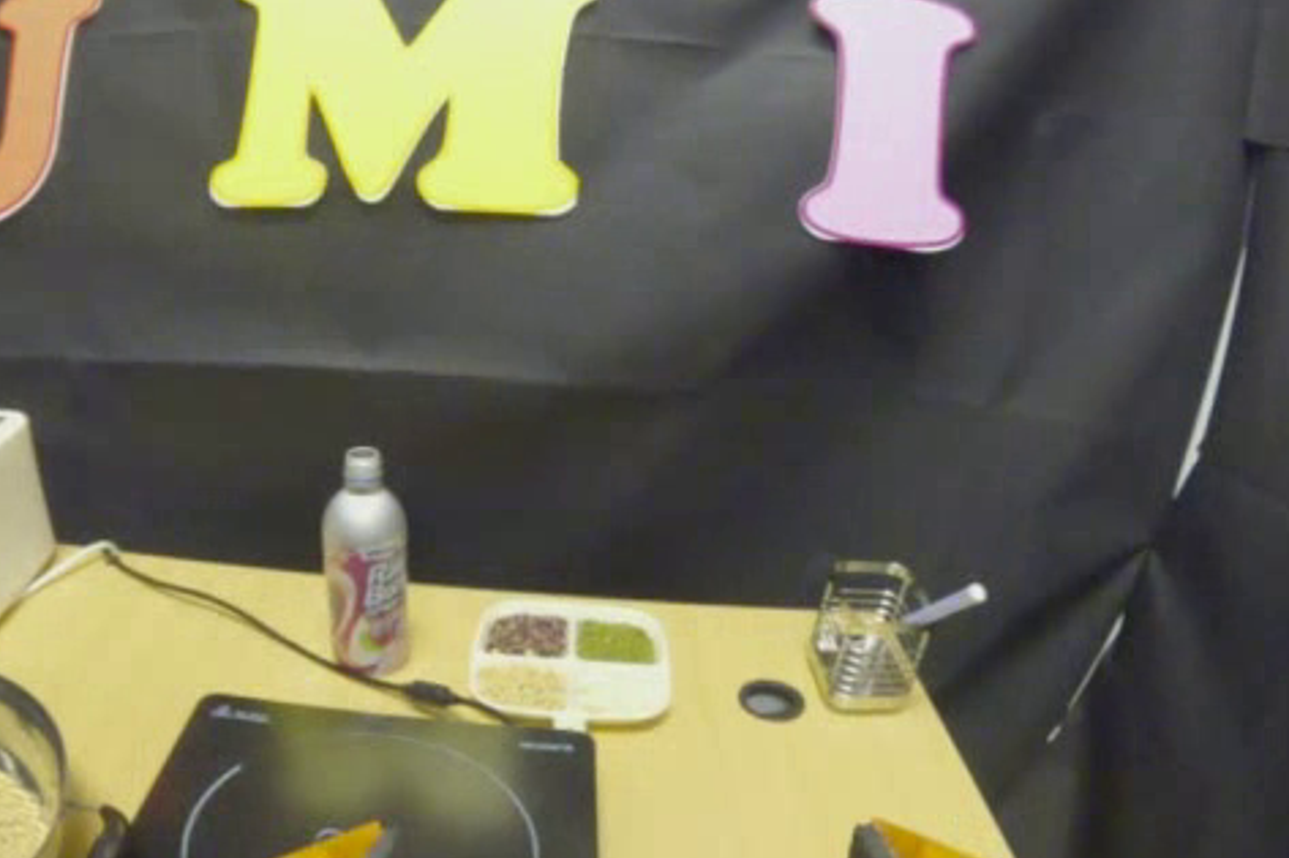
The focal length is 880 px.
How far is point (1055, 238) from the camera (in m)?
0.75
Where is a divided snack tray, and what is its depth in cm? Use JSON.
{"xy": [568, 660], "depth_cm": 69.2}
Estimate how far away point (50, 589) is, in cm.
71.2
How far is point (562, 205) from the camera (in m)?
0.77
